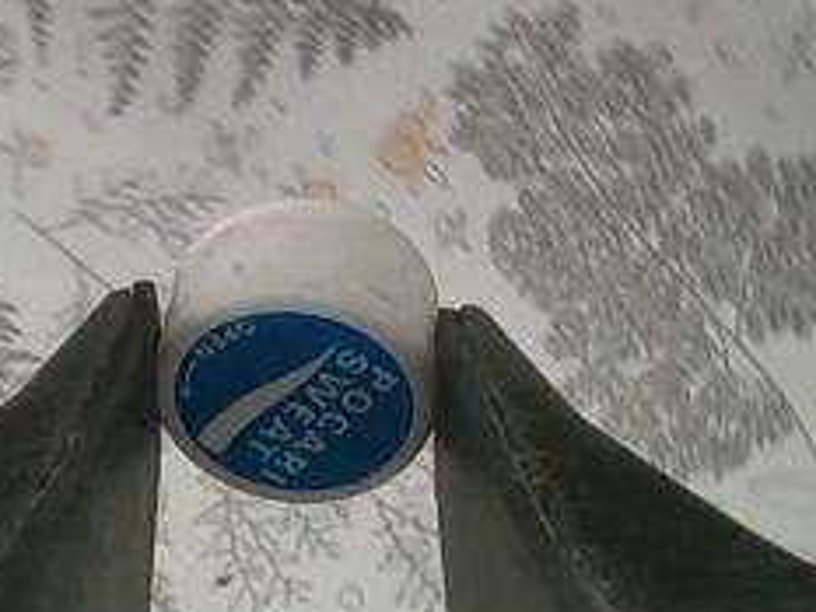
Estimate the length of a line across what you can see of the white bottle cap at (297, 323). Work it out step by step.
True span ≈ 3.2 cm
Edges: (297, 201), (297, 501)
Span in the image = 501 - 201 = 300 px
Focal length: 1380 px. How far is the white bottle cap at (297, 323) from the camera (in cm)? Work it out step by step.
Depth = focal length · true span / span in the image = 1380 · 3.2 / 300 = 14.7 cm
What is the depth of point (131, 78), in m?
0.405
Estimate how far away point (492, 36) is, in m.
0.379
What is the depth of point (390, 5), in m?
0.388
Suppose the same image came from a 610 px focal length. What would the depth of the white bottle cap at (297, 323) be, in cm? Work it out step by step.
Depth = focal length · true span / span in the image = 610 · 3.2 / 300 = 6.5 cm
